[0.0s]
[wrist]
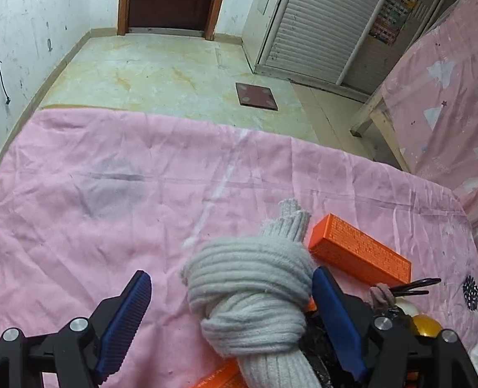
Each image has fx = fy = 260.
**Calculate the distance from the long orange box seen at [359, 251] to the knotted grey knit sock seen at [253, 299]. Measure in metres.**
0.11 m

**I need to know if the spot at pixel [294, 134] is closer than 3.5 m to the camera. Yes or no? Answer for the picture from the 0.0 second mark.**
Yes

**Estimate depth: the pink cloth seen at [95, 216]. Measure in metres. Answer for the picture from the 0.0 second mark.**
0.15 m

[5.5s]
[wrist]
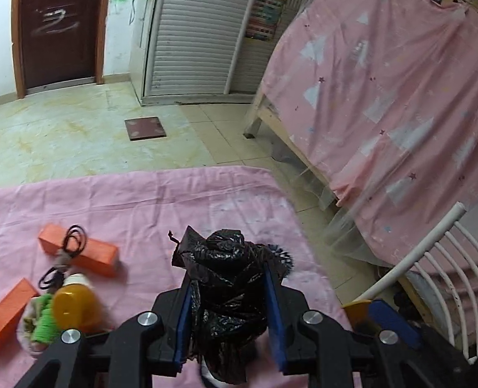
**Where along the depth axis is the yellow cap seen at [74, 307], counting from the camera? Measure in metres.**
0.14 m

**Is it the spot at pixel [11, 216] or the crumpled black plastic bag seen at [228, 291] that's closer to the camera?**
The crumpled black plastic bag seen at [228, 291]

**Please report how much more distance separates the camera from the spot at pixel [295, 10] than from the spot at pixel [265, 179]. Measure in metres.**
1.49 m

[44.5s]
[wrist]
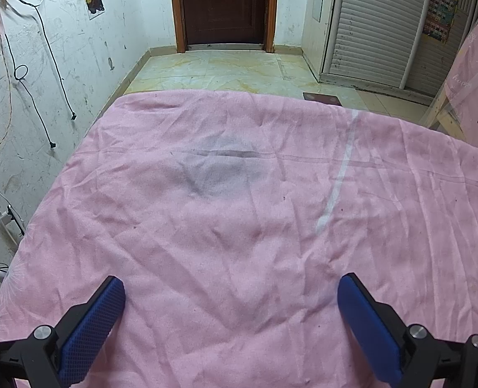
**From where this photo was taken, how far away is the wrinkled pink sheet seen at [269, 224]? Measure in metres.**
0.13 m

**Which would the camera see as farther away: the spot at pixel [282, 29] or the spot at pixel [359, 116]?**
The spot at pixel [282, 29]

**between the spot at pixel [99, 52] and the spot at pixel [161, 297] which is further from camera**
The spot at pixel [99, 52]

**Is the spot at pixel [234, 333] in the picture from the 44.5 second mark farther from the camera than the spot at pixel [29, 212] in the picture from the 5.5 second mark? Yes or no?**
No

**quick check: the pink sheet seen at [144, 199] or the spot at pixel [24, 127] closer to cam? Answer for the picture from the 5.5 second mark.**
The pink sheet seen at [144, 199]

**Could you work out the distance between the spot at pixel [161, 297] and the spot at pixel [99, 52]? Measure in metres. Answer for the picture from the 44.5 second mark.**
1.70 m

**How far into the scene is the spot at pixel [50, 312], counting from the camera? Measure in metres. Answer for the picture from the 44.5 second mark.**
0.09 m

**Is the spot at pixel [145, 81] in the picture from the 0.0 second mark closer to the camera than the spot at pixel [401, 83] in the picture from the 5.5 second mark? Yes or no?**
No

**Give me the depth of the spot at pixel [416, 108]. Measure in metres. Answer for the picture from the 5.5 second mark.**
0.93 m

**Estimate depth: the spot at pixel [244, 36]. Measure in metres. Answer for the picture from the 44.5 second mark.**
2.11 m

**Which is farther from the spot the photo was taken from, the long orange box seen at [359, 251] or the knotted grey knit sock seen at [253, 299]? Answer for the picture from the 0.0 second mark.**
The long orange box

